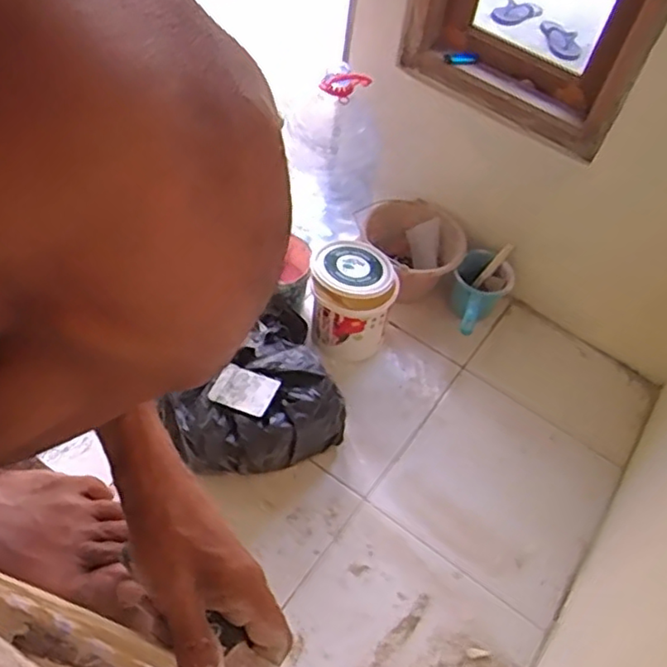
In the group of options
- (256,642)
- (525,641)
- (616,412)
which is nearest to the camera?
(256,642)

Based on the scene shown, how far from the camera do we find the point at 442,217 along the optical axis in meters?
1.540

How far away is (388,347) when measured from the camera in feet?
4.806

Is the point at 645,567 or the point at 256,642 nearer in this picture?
the point at 256,642

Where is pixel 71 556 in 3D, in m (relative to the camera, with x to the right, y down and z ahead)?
(-0.181, 0.155, 0.435)

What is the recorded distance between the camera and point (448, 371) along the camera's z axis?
1.439 m

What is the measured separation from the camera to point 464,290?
4.797 ft

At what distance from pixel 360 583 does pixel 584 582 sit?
0.422 metres

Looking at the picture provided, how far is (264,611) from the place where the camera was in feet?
1.151

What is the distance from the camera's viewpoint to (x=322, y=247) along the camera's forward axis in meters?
1.331

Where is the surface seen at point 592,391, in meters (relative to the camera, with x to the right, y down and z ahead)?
(0.604, 0.136, 1.461)

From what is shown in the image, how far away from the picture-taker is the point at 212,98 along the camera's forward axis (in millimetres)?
147

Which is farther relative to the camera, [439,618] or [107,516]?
[439,618]

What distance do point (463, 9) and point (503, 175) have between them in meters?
0.355

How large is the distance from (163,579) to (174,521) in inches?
1.25

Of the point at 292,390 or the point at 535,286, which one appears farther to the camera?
the point at 535,286

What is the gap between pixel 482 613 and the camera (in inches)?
44.74

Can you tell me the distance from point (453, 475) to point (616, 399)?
44.4 centimetres

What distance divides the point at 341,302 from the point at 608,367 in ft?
2.155

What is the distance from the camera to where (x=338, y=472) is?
127.5 cm

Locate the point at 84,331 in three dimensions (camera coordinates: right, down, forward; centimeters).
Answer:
(-6.0, 0.0, 15.0)

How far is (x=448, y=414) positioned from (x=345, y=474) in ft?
0.906

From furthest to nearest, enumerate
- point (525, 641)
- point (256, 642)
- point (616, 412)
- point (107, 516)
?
point (616, 412) → point (525, 641) → point (107, 516) → point (256, 642)
